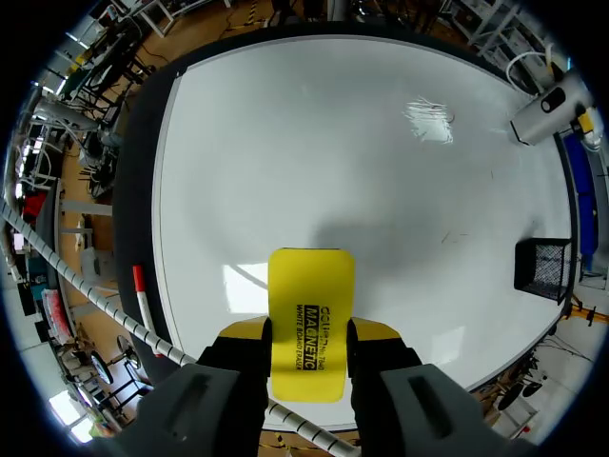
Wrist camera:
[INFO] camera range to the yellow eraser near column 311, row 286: 10 cm.
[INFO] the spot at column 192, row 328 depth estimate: 20 cm.
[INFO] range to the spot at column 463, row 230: 18 cm.
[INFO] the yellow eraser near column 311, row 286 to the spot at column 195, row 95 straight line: 29 cm.
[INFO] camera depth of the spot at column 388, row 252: 19 cm.
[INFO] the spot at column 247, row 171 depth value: 19 cm.
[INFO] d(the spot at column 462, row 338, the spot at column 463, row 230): 14 cm.
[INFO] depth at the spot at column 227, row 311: 19 cm.
